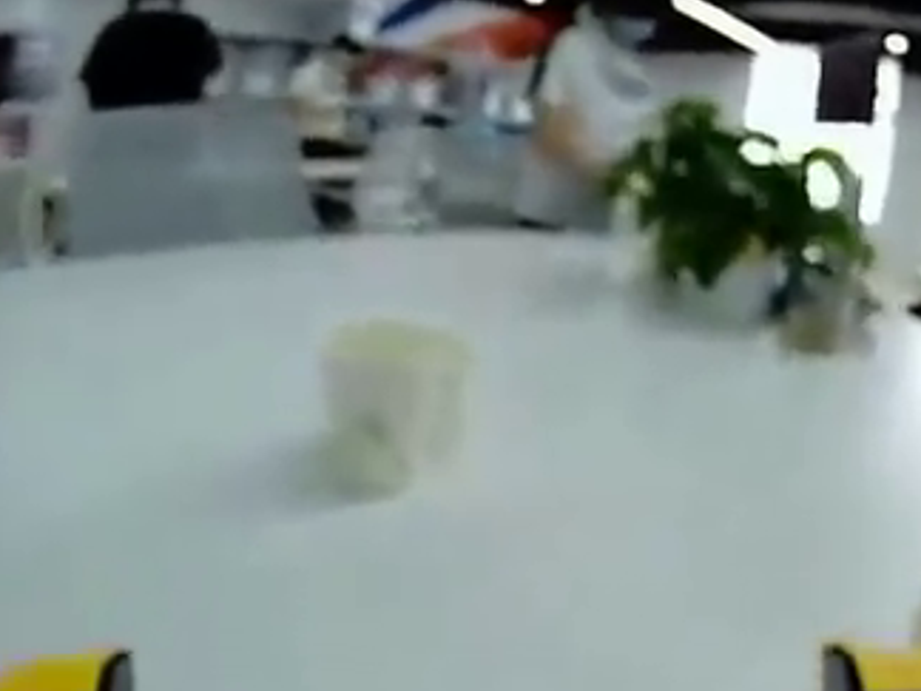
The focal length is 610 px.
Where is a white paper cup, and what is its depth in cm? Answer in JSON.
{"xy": [396, 373], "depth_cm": 30.2}
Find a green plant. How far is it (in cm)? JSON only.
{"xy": [714, 203], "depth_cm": 68.5}
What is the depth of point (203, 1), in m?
3.788
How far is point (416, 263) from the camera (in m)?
0.923
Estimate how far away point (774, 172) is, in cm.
64.5
